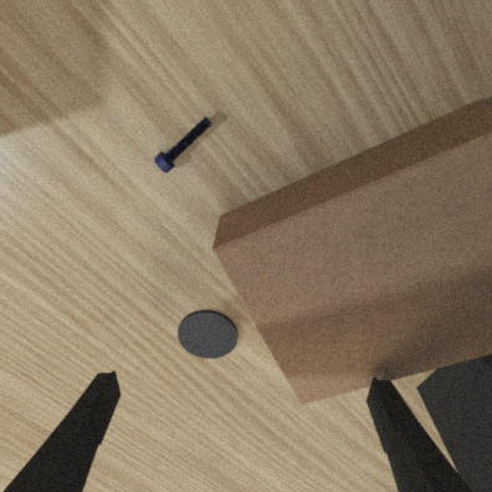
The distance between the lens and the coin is 0.140 m.
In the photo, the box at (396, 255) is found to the right of the gripper.
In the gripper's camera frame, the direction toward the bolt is up.
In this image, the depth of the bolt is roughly 0.101 m.
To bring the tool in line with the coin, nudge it left.
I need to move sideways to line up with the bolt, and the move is 0.019 m left.
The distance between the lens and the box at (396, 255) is 0.092 m.
